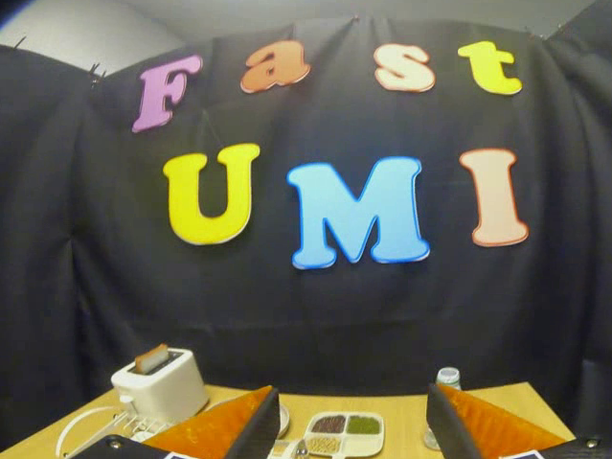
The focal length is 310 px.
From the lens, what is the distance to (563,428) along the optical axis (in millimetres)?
329

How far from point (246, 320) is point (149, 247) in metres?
0.398

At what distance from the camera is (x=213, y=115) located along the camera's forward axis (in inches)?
34.82

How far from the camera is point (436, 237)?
74.8 centimetres

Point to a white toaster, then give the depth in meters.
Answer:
(159, 382), 0.511 meters

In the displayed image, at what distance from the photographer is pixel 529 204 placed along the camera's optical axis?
69.9 centimetres

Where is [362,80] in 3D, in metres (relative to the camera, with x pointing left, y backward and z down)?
(-0.141, -0.812, -0.506)

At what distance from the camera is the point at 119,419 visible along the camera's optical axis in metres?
0.452

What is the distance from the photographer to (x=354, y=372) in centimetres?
76.4

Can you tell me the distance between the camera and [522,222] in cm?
70.0

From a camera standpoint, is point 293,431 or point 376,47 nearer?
point 293,431

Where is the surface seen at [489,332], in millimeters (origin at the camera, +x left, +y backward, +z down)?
(-493, -700, 314)

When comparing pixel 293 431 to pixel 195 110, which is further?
pixel 195 110

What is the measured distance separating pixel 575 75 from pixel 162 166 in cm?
135.4

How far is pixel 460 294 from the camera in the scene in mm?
726

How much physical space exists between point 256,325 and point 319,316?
181 mm

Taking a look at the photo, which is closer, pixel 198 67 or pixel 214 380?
pixel 214 380

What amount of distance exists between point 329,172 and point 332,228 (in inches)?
6.58

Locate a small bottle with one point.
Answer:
[444, 378]

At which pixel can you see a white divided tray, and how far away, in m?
(346, 434), 0.484 m
